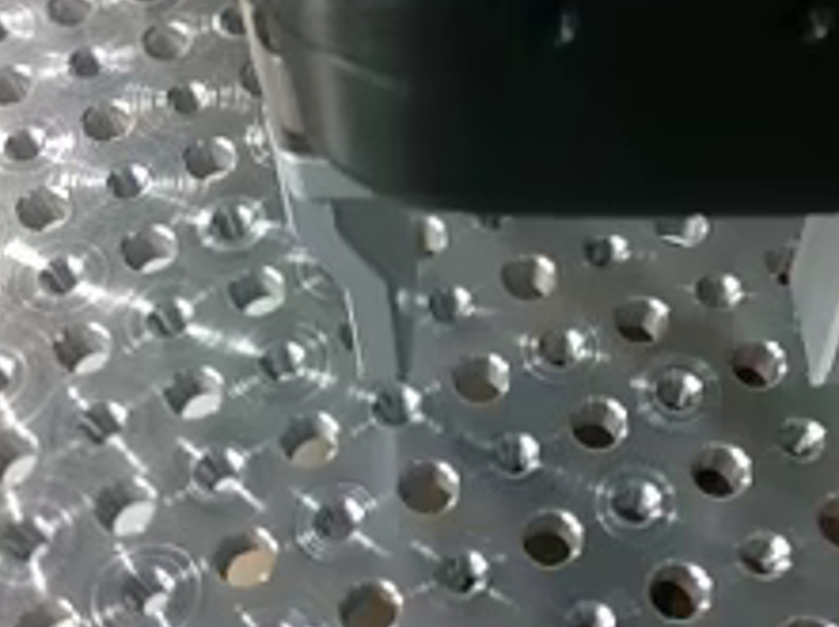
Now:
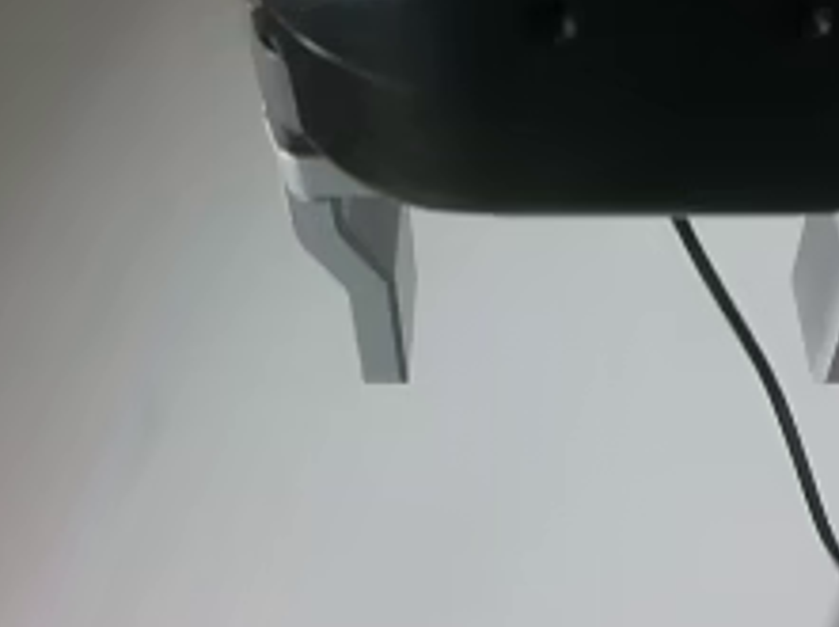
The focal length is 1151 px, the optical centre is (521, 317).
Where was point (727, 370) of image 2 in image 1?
out of view
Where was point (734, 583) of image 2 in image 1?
out of view
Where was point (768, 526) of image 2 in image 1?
out of view
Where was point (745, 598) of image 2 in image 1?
out of view
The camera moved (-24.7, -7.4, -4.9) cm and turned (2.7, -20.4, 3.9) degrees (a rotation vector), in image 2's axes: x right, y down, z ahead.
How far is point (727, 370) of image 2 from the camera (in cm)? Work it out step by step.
In image 1: out of view, so can't triangulate
Estimated depth ≈ 37.5 cm
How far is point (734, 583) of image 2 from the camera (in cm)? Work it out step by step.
In image 1: out of view, so can't triangulate
Estimated depth ≈ 34.5 cm
